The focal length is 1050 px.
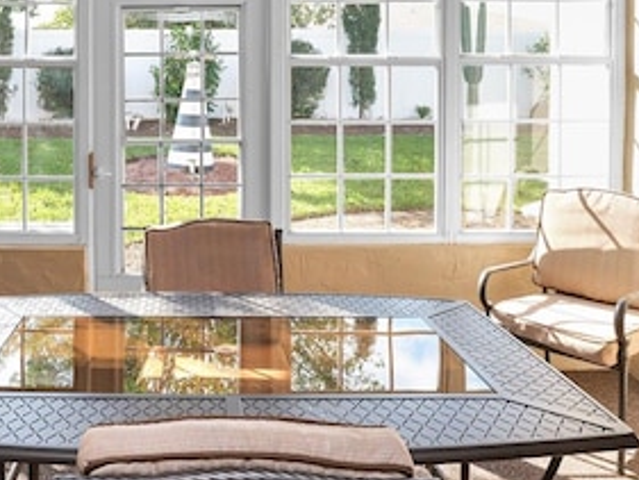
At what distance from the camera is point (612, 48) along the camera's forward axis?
6043mm

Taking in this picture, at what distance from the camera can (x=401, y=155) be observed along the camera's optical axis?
237 inches

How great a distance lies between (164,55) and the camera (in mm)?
5864

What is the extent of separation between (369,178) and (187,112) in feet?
3.57

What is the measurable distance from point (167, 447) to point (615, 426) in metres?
1.07

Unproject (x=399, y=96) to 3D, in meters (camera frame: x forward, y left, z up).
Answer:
(6.00, -0.43, 0.80)

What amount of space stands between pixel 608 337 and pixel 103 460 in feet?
11.2

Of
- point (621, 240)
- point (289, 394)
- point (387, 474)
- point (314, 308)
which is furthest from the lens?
point (621, 240)

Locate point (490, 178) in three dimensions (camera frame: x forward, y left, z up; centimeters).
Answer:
(606, -94, 34)

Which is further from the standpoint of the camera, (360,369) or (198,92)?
(198,92)

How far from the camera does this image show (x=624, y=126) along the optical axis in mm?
6032

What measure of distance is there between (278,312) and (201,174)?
2.62 meters

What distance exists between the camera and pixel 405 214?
19.8ft

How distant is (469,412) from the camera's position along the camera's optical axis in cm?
231

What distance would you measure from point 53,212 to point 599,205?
2.89 metres

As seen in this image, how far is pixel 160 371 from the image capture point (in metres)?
2.61

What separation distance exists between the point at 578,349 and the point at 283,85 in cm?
223

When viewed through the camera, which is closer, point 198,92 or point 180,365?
point 180,365

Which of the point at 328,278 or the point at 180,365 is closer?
the point at 180,365

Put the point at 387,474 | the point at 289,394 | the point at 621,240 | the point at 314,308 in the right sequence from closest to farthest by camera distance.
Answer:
the point at 387,474
the point at 289,394
the point at 314,308
the point at 621,240

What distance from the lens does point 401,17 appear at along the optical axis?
5.99 meters

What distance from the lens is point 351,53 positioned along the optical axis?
596 cm

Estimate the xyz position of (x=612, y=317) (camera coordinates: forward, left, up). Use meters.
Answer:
(4.81, -1.27, -0.34)
